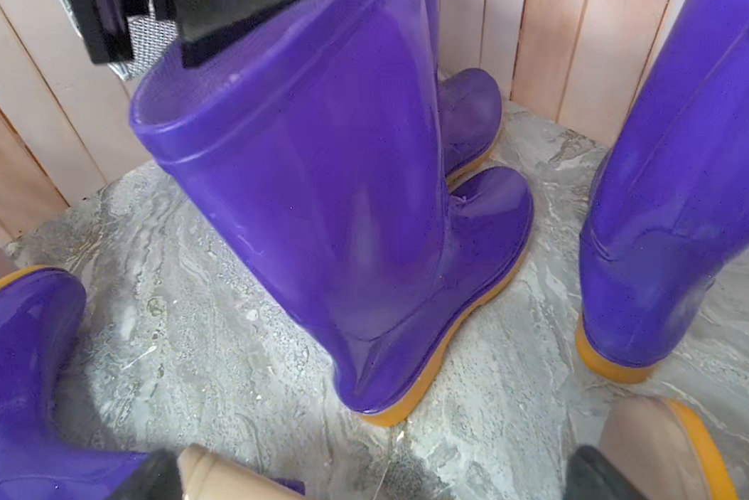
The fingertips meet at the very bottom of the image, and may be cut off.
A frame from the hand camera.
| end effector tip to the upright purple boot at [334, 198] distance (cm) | 12.8 |
